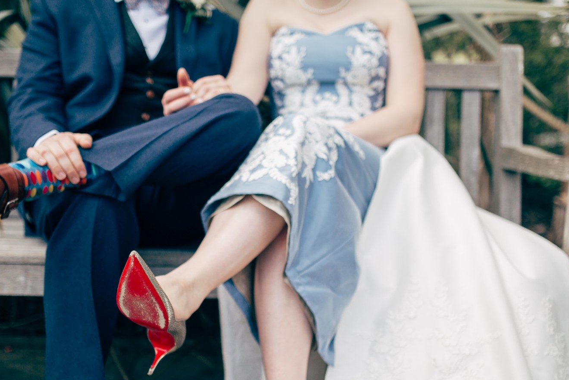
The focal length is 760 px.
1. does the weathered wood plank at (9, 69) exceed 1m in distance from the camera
Yes.
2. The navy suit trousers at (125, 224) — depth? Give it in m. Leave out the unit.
1.58
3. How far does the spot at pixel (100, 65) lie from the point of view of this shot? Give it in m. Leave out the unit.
1.82
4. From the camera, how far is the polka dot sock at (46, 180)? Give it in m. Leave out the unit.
1.51
